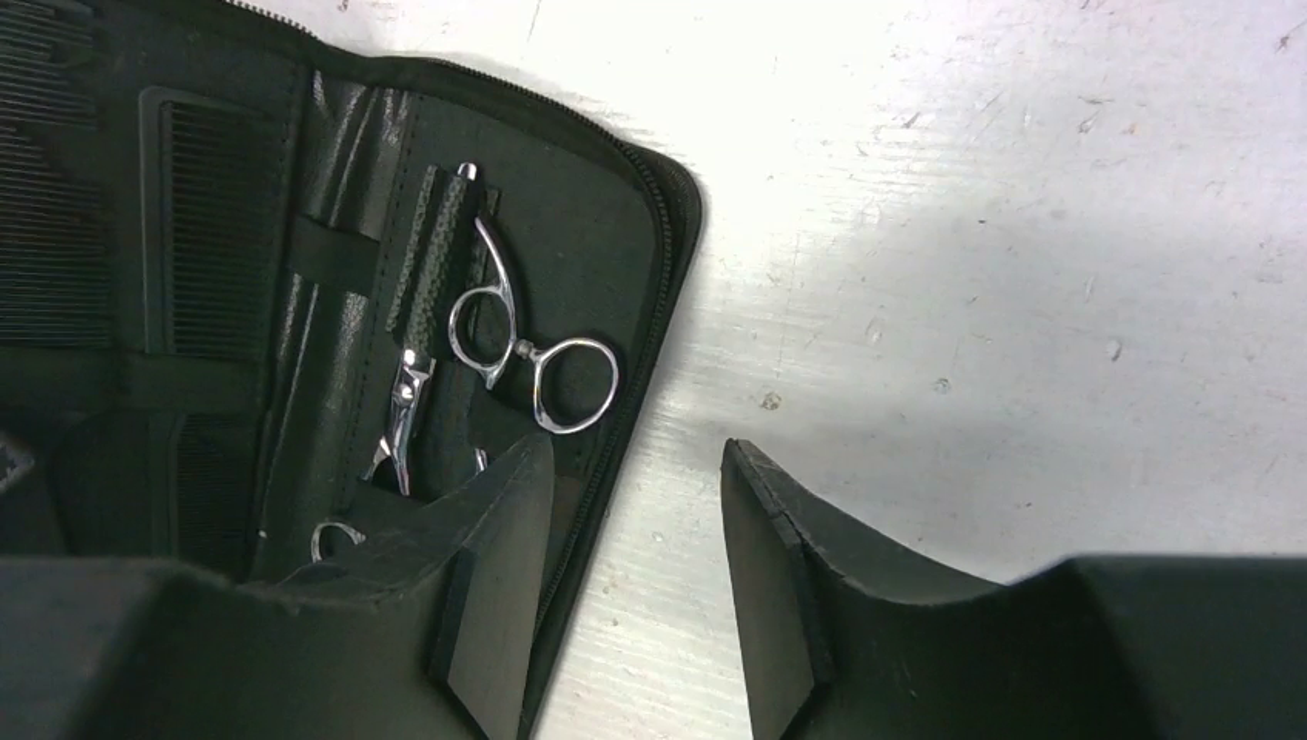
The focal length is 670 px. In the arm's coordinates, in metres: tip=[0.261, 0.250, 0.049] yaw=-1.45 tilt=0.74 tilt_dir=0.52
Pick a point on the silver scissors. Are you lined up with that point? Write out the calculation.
Silver scissors: pixel (520, 347)
Where the gripper would land if lowered straight down: (688, 404)
Error right in the picture ≈ -0.045 m
Error up in the picture ≈ 0.016 m
Picture right, in the arm's axes = (cos(yaw), sin(yaw)) = (cos(-1.45), sin(-1.45)) = (0.121, -0.993)
Picture up, in the arm's axes = (-sin(yaw), cos(yaw)) = (0.993, 0.121)
Move = error right · picture right + error up · picture up = -0.045 · (0.121, -0.993) + 0.016 · (0.993, 0.121) = (0.010, 0.047) m
Target = tip + move = (0.261, 0.250) + (0.010, 0.047) = (0.271, 0.297) m
Distance to move = √(0.010² + 0.047²) = 0.048 m
Lined up (within 0.02 m)? 0.048 ≥ 0.02, so no
